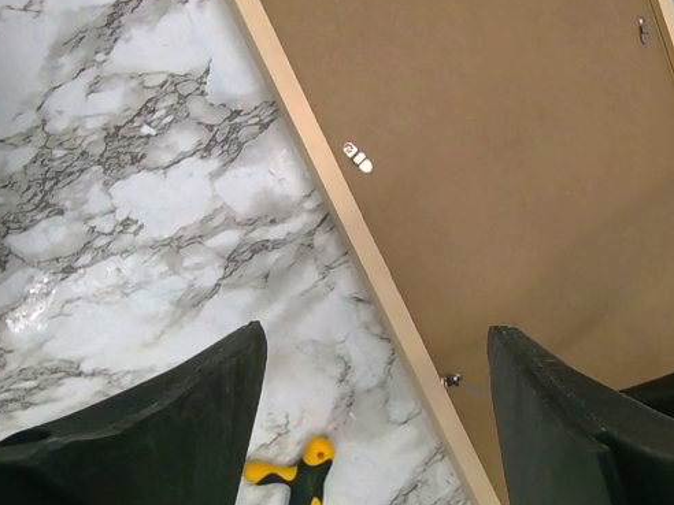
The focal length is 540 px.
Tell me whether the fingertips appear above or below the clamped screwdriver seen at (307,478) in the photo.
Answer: The fingertips appear above the clamped screwdriver seen at (307,478) in the photo.
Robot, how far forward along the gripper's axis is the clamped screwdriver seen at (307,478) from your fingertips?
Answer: Only counting the approach direction, the clamped screwdriver seen at (307,478) is forward of the fingertip plane by 3.9 centimeters.
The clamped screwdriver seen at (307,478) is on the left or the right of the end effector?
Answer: Relative to the gripper, the clamped screwdriver seen at (307,478) is on the left.
